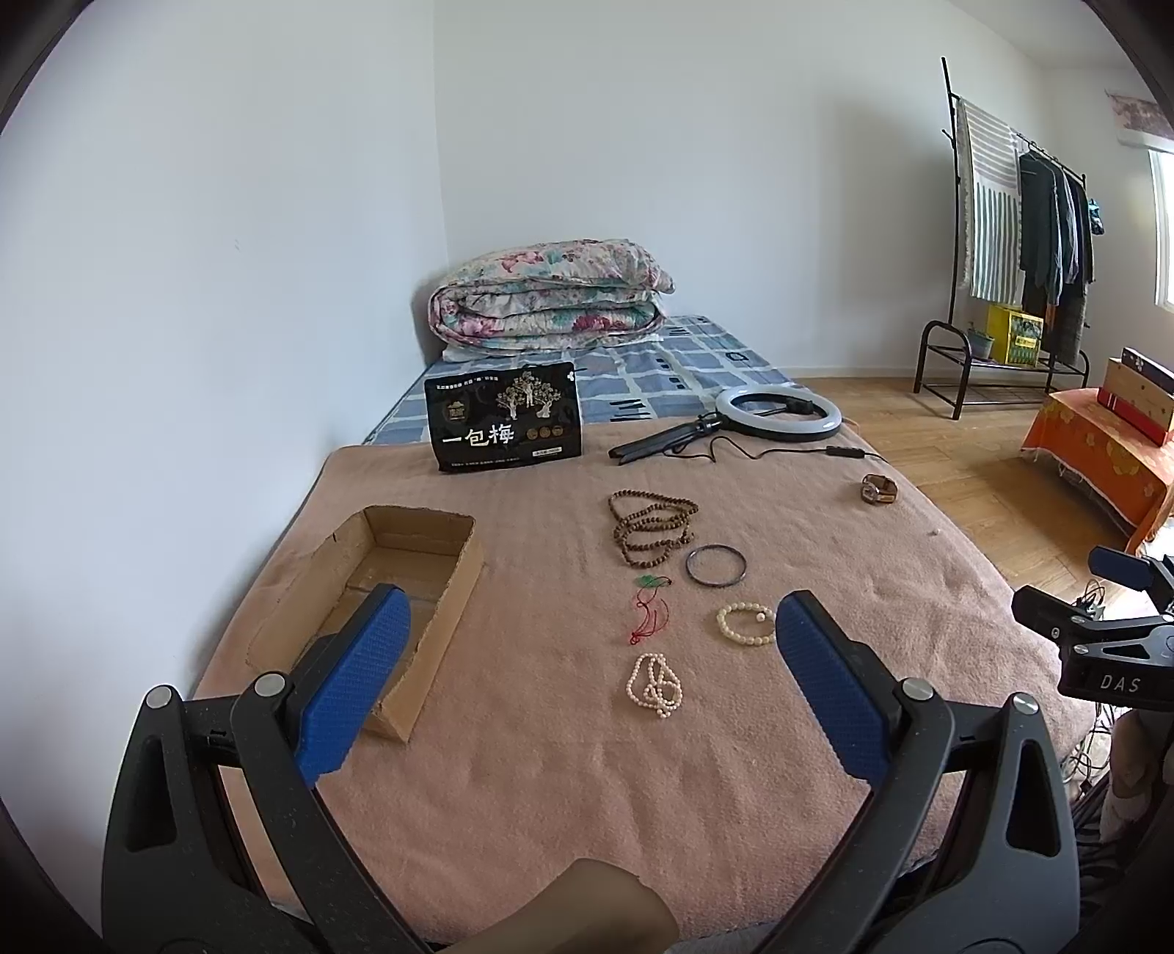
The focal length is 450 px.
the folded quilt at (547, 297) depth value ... 128.8 cm.
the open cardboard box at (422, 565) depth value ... 50.3 cm.
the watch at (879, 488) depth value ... 57.8 cm.
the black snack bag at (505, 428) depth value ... 69.4 cm.
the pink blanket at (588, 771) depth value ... 29.1 cm.
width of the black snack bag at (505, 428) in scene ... 15.3 cm.
